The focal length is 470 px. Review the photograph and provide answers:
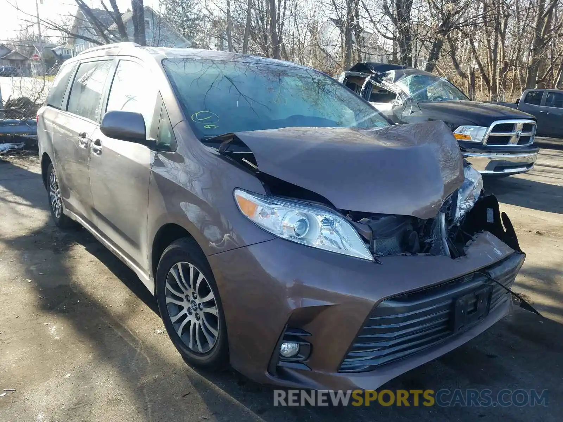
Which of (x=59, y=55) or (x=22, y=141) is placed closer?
(x=22, y=141)

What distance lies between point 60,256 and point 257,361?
302 cm

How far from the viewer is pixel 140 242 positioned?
10.2ft

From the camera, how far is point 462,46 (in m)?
17.8

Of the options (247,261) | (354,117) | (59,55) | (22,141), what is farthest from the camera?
(59,55)

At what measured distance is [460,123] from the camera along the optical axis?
7.09 m

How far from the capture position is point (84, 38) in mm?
10172

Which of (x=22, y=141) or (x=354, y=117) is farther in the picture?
(x=22, y=141)

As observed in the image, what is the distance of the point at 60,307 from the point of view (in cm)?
351

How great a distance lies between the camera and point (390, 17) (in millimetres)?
12453

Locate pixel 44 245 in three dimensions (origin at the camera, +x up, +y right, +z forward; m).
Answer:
(-0.35, -2.39, 4.77)

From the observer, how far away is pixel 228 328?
2.33 meters

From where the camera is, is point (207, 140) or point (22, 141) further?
point (22, 141)

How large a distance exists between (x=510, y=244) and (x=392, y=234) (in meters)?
0.97

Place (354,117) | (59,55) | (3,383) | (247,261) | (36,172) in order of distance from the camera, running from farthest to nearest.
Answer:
(59,55) → (36,172) → (354,117) → (3,383) → (247,261)

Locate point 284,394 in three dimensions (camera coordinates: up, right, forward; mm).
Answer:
(-988, 14, 2543)

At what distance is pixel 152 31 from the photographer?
54.6ft

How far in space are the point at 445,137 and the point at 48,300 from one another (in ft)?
10.2

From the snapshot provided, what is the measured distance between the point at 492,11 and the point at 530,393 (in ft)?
41.7

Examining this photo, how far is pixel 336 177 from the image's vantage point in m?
2.27

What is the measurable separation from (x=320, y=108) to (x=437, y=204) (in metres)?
1.44

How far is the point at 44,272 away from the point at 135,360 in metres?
1.80

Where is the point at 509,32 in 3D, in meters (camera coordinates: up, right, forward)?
(7.52, 9.61, 19.89)
